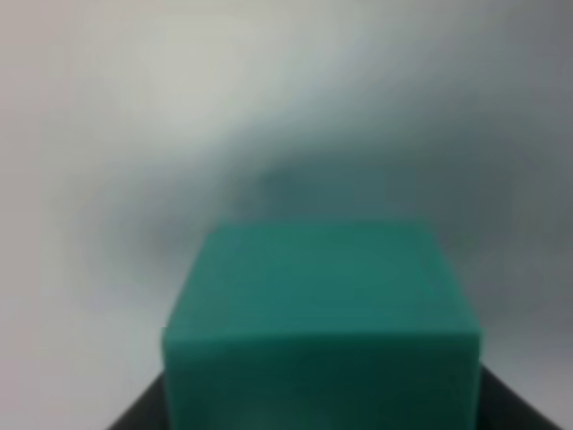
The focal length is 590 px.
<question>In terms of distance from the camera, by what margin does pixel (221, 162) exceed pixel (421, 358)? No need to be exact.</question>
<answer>47 mm</answer>
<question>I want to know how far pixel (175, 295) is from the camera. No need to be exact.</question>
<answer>137 mm</answer>
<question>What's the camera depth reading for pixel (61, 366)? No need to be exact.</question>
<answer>147 mm</answer>
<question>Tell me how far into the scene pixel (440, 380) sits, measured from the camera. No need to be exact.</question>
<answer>77 mm</answer>
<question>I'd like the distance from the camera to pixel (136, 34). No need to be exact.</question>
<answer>114 mm</answer>
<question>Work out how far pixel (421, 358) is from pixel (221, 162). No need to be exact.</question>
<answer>63 mm</answer>
